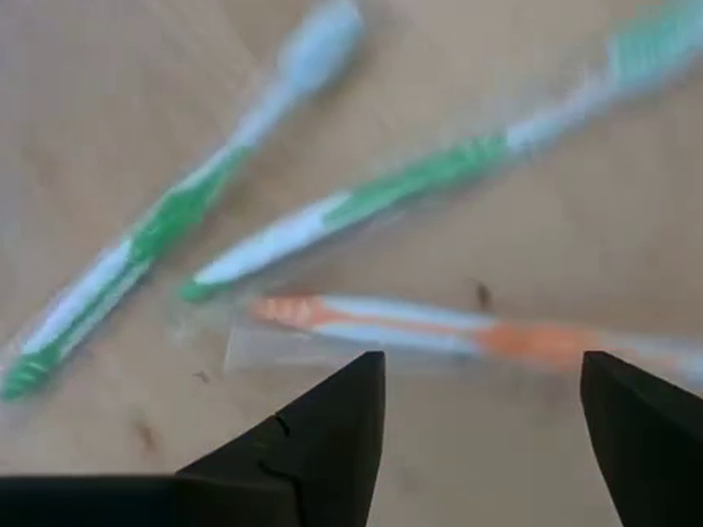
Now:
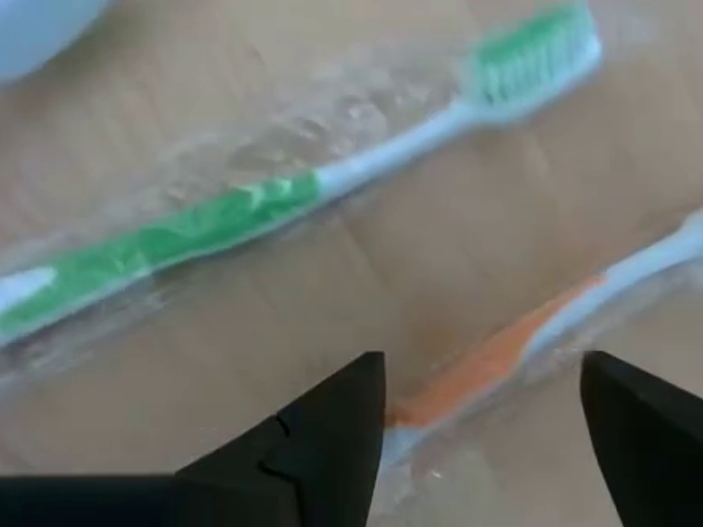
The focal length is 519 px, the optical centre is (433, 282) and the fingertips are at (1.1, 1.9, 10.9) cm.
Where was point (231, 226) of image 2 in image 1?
[448, 170]
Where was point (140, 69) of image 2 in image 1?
[383, 79]
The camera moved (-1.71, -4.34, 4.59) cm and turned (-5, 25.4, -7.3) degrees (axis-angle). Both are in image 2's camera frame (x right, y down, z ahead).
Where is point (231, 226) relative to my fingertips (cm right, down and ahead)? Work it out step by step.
In image 1: (448, 170)
Lens distortion: small
Without the rotation = (448, 170) rotated by (5, -25.4, 7.3) degrees = (222, 96)
Disparity in y = 96 - 226 = -130 px
Pixels from centre = 96 - 282 = -186 px
Depth = (focal length * move down - pixels from centre * move ahead) / disparity = (519 * (-4.34) - (-186) * 4.59) / (-130) = (-2252.46 - (-853.74)) / (-130) = -1398.72 / (-130) = 10.8 cm
Right of the camera = (x - centre x) * depth / focal length = (231 - 433) * 10.8 / 519 = -4.2 cm
Down from the camera = (y - centre y) * depth / focal length = (226 - 282) * 10.8 / 519 = -1.2 cm
Offset = (right, down, depth) - fingertips = (-4.2, -1.2, 10.8) - (1.1, 1.9, 10.9) = (-5.3, -3.1, -0.1) cm
Between the fingers? no
